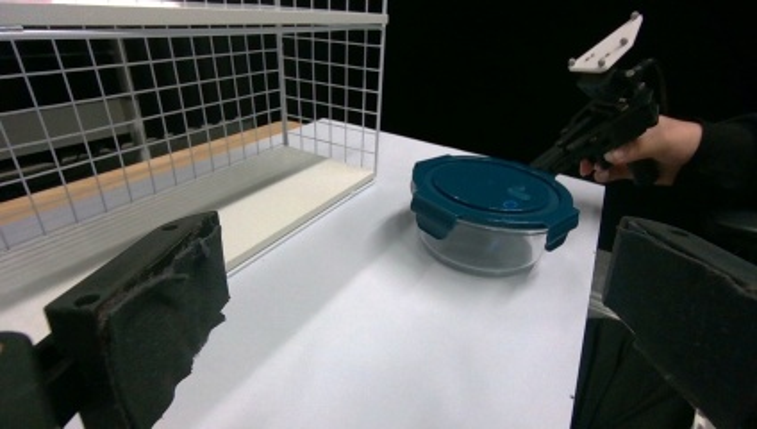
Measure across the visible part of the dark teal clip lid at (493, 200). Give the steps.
True size ~ 14.4 cm
Endpoints: (413, 193), (575, 208)
Apparent size = sqrt((575 - 413)**2 + (208 - 193)**2) = 163 px
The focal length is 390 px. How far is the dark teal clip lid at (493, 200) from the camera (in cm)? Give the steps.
Distance = focal length * true size / apparent size = 390 * 14.4 / 163 = 34.5 cm
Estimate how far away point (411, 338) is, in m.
0.279
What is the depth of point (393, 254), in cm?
37.1
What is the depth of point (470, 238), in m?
0.326
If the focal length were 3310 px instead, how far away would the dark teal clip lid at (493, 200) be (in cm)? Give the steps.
Distance = focal length * true size / apparent size = 3310 * 14.4 / 163 = 292.4 cm
